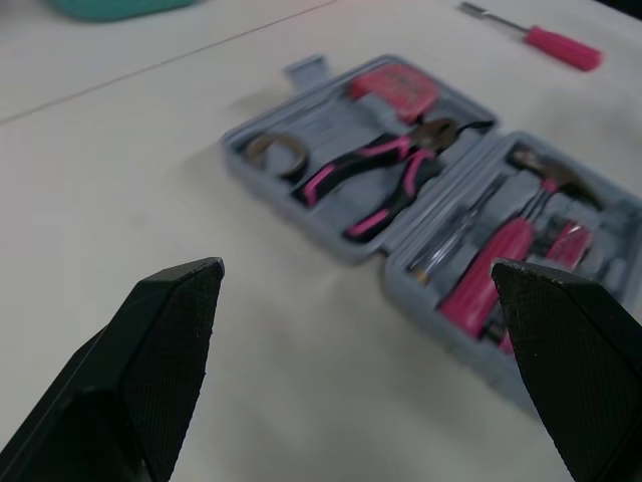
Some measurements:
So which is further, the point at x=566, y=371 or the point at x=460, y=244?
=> the point at x=460, y=244
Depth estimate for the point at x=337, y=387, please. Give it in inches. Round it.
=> 7 in
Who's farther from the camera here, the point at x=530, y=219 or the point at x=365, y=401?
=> the point at x=530, y=219
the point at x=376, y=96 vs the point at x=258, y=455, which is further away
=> the point at x=376, y=96
